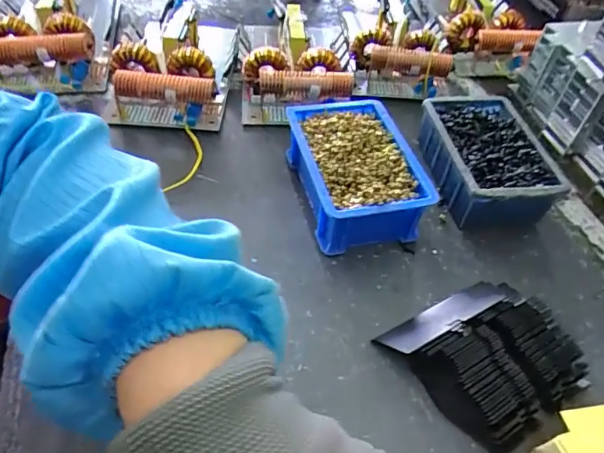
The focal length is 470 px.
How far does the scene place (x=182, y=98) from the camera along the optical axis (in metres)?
0.486

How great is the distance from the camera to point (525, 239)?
17.79 inches

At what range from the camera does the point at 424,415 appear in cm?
32.9

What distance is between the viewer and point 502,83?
0.687m

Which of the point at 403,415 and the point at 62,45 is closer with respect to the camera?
the point at 403,415

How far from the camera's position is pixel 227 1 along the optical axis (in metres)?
0.786

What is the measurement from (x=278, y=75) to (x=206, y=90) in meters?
0.083

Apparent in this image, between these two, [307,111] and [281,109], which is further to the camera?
[281,109]

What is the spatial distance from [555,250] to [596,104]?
0.593 ft

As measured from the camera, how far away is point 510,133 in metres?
0.484

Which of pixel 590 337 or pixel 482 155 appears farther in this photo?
pixel 482 155

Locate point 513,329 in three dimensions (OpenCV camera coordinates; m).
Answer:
(0.155, 0.075, 0.345)

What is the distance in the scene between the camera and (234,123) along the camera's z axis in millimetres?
518

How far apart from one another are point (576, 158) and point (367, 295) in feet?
1.112

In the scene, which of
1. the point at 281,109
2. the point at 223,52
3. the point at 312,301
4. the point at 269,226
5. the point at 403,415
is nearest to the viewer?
the point at 403,415

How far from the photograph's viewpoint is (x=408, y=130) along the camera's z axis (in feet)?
1.796

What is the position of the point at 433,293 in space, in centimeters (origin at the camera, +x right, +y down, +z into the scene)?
(11.0, 5.6, 39.4)

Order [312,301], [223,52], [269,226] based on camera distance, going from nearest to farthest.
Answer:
1. [312,301]
2. [269,226]
3. [223,52]

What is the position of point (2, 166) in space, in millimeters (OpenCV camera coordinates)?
(-146, -29, 231)

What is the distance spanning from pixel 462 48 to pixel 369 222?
0.446 m

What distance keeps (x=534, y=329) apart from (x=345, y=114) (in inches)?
9.89

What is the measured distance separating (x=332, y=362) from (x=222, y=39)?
1.654 ft

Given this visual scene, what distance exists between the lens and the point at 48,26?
0.552 metres
